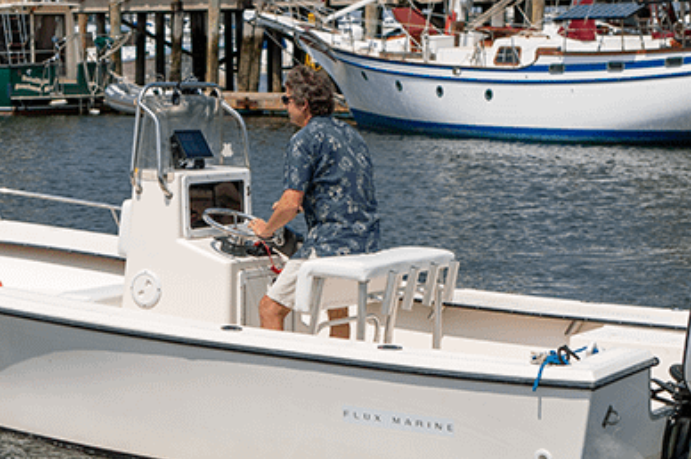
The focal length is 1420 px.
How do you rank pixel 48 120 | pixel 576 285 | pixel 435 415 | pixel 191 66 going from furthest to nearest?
1. pixel 191 66
2. pixel 48 120
3. pixel 576 285
4. pixel 435 415

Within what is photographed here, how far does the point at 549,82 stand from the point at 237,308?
20.7 m

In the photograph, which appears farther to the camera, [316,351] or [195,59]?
[195,59]

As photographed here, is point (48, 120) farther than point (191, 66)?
No

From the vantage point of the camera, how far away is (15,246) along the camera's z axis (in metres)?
10.4

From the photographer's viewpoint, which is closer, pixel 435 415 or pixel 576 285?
pixel 435 415

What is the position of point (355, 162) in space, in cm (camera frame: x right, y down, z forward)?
(5, -34, 714)

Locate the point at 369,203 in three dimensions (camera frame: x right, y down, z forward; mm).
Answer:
(121, -132, 7190)

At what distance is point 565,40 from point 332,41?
5.91 metres

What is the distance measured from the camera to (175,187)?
758cm

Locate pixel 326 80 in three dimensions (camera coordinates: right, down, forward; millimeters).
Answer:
(-96, -763, 7248)

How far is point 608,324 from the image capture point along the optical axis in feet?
25.4

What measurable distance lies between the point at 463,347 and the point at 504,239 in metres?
7.83

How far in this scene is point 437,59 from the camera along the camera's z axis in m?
29.3

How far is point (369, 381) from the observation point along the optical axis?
257 inches

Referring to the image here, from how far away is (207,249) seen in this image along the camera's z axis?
753 cm

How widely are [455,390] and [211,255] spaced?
1734 mm

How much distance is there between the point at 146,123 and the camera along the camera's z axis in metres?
7.81

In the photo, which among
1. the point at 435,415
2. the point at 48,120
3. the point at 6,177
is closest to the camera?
the point at 435,415

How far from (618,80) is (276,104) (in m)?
9.76

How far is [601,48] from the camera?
26996 mm

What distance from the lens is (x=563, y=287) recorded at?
42.0ft

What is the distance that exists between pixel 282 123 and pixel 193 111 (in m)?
25.3
